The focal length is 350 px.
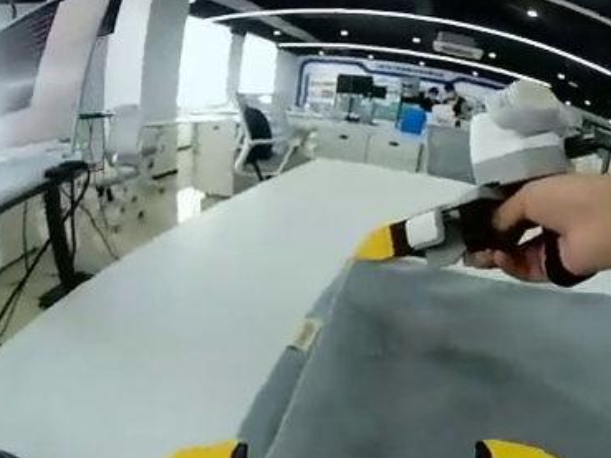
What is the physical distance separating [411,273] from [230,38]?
20.896ft

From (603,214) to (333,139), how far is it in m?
2.78

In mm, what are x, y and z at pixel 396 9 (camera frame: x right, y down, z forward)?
(1184, -3488, 4561)

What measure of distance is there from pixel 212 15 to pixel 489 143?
610.9 centimetres

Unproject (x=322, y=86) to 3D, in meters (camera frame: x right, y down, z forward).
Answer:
(0.198, -2.542, 5.913)

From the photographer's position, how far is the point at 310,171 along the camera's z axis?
909 millimetres

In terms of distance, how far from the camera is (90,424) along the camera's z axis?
0.550 feet

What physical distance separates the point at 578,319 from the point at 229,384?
0.37 m

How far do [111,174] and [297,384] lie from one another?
2.89 metres

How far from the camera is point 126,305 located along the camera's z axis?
0.969 ft

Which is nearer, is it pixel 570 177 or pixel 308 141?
pixel 570 177

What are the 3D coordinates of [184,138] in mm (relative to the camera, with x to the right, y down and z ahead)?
(-1442, -1093, 3887)

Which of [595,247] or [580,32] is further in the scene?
[580,32]

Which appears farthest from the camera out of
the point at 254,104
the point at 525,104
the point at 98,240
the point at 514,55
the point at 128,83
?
the point at 514,55

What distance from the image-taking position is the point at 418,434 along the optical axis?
0.576 ft

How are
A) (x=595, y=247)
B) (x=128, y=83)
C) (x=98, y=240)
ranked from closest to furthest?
(x=595, y=247) < (x=98, y=240) < (x=128, y=83)

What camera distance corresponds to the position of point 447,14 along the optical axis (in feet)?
13.92

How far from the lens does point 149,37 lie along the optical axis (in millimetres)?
3352

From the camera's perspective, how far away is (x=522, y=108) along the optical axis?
18.6cm

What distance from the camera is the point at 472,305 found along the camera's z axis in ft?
1.06

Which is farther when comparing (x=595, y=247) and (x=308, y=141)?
(x=308, y=141)

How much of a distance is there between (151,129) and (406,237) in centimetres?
377.7

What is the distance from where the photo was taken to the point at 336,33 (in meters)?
5.67
